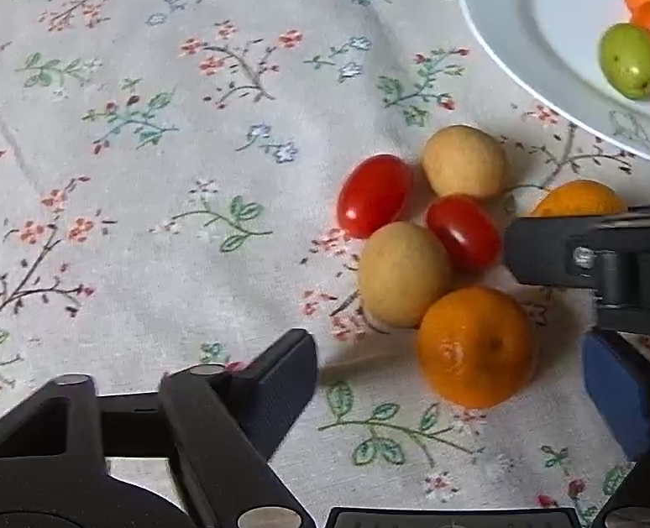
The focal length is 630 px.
I'd like the distance from the camera to the spot at pixel <571, 347>. (Unit: cm) Tell me briefly.
About 17.6 centimeters.

I'd like the distance from the camera to the spot at pixel <437, 31>. (Unit: cm) Tell me briefly.
About 26.0 centimeters.

I'd like the distance from the camera to the spot at pixel <638, 63>. (Unit: cm) Tell me briefly.
About 20.8 centimeters.

